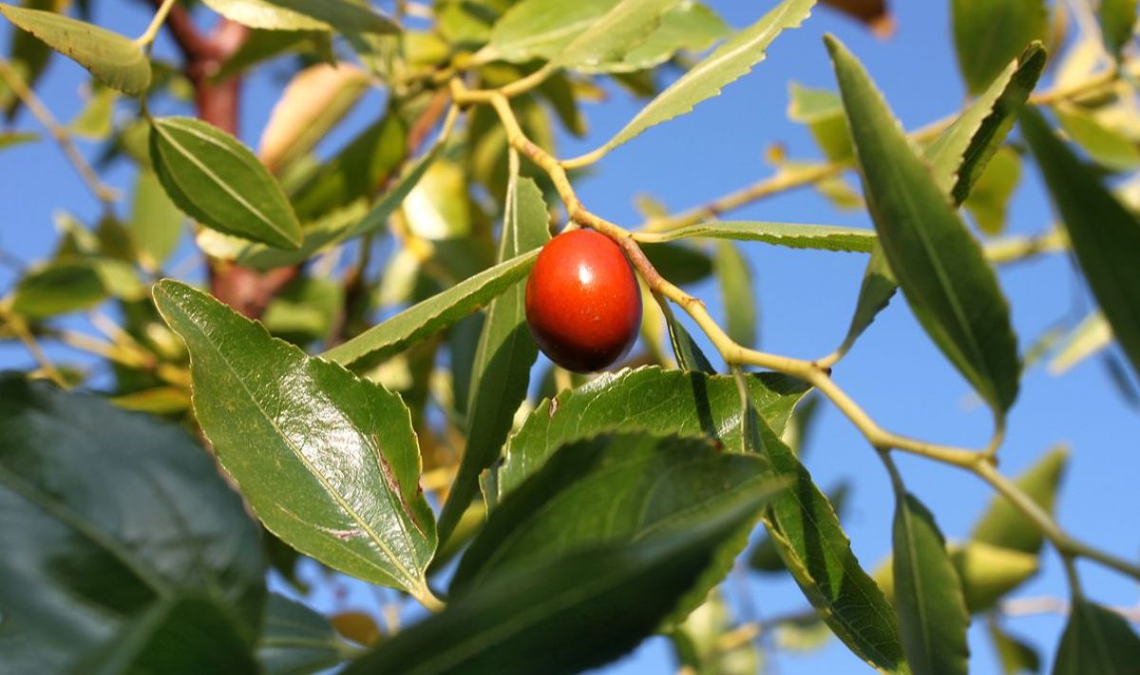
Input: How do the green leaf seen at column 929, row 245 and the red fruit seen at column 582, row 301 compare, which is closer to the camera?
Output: the green leaf
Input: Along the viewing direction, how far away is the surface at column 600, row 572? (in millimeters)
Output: approx. 188 mm
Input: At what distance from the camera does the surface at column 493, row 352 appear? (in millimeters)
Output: approx. 301 mm
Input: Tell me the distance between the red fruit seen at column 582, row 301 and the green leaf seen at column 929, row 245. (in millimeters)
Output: approx. 63 mm
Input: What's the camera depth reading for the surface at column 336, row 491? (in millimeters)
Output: approx. 258 mm
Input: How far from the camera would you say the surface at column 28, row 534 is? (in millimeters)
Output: approx. 211 mm
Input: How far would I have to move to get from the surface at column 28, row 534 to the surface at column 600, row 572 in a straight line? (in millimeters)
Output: approx. 74 mm
